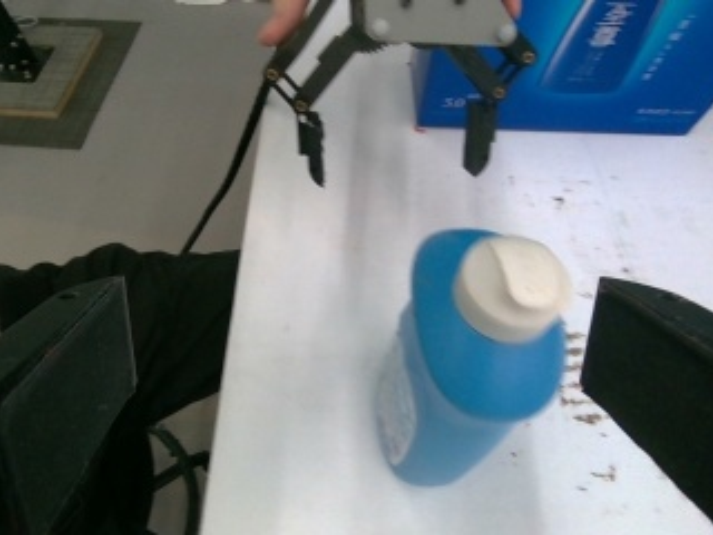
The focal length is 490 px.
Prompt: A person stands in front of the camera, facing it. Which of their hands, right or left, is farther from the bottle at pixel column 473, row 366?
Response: right

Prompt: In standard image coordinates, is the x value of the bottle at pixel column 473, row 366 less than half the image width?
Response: no

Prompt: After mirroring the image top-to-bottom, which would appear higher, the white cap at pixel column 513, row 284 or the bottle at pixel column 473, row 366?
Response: the bottle

